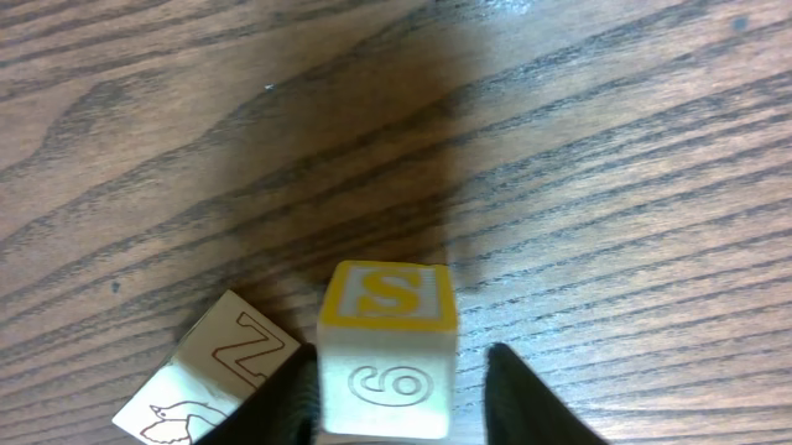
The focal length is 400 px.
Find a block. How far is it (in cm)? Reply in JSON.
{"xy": [386, 339], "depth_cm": 7.9}
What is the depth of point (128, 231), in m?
0.111
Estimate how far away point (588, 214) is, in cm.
10.1
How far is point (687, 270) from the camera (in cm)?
10.5
